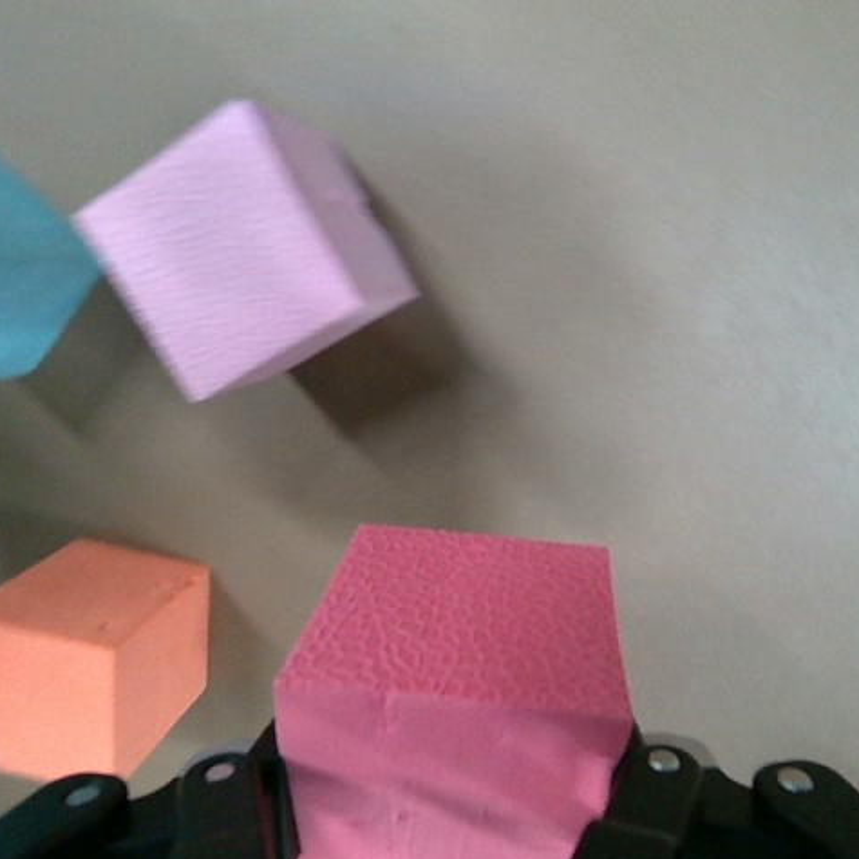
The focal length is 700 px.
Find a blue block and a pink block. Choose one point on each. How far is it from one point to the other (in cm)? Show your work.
Blue block: pixel (9, 272), depth ≈ 21.9 cm
Pink block: pixel (453, 704), depth ≈ 11.9 cm
Gap across the image ≈ 17.8 cm
Depth gap = 21.9 - 11.9 = 10.0 cm
Straight-line distance = √(gap across the image² + depth gap²) = √(17.8² + 10.0²) = 20.4 cm
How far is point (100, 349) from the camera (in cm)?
26.6
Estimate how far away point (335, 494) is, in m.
0.27
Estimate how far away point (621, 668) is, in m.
0.13
